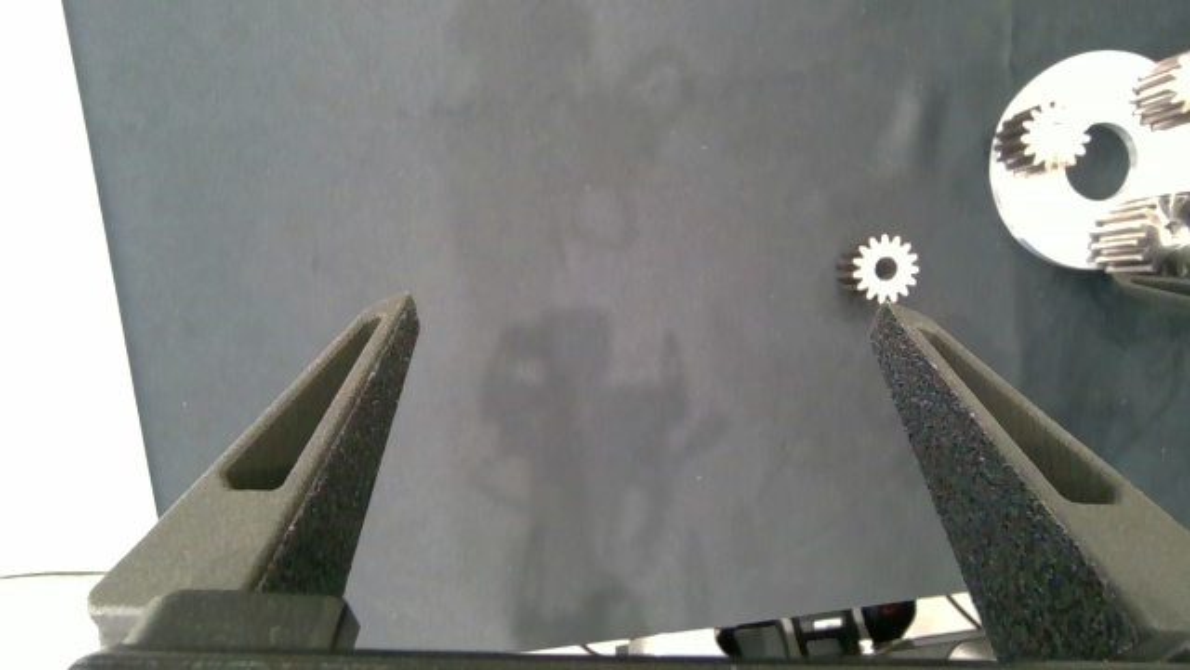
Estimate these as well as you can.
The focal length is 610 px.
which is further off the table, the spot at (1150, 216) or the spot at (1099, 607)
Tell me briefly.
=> It's the spot at (1099, 607).
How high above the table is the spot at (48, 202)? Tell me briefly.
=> Its height is 0 millimeters.
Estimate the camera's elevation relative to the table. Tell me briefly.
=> The camera is at 393 millimeters.
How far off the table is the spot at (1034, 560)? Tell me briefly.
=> It's 320 millimeters up.
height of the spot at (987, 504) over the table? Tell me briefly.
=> It's 310 millimeters up.
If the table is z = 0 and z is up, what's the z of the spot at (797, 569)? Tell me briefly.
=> Its height is 0 millimeters.
